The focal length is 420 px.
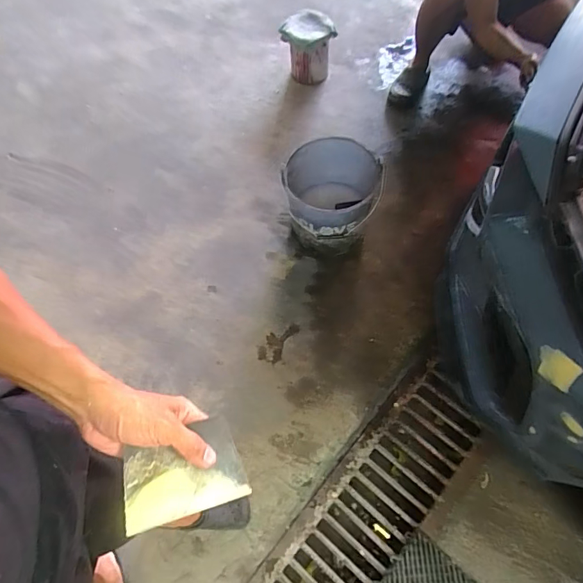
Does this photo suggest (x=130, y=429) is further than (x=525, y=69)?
No

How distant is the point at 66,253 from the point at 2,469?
149.0 centimetres

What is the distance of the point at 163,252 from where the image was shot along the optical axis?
1.556m

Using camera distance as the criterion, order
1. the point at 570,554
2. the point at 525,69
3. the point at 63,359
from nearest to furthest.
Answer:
the point at 63,359 < the point at 570,554 < the point at 525,69

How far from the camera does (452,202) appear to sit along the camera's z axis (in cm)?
159.3

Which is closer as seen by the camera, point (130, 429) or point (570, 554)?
point (130, 429)

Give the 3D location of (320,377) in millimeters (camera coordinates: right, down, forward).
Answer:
(90, 271, 1323)

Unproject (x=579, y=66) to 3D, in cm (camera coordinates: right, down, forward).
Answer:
(58.2, -45.4, 84.4)

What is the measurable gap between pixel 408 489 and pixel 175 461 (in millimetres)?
988

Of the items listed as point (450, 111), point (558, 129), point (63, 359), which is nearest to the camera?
point (63, 359)

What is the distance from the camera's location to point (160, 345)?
1.384 metres

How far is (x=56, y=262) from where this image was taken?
1.620m

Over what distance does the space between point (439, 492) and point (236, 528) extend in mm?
578

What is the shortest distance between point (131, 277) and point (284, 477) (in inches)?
34.98

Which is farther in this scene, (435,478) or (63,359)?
(435,478)

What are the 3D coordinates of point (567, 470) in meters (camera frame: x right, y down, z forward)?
(0.571, 0.371, 0.864)

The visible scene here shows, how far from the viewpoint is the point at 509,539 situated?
44.75 inches

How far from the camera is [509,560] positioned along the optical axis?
3.657ft

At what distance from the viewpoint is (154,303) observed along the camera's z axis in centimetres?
148.0

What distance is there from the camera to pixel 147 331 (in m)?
1.416

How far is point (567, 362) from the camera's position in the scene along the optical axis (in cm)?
73.2

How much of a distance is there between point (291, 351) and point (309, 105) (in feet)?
3.783

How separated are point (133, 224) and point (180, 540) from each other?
1.113m
